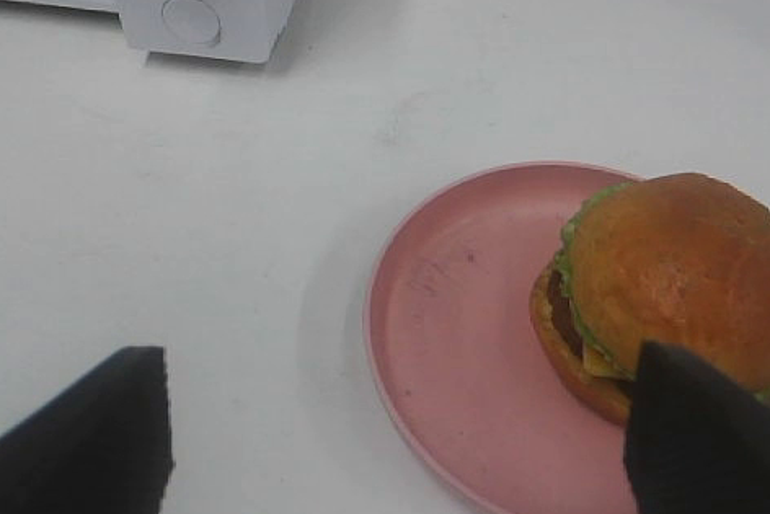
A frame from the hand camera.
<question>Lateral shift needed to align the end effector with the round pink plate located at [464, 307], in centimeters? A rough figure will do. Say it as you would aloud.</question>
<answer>right four centimetres</answer>
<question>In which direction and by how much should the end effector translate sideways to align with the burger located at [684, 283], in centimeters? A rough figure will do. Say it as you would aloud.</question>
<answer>right twelve centimetres</answer>
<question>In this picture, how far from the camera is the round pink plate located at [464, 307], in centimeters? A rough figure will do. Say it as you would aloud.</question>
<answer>forty-two centimetres</answer>
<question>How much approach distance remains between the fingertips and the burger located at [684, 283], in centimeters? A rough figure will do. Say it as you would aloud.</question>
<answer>nineteen centimetres</answer>
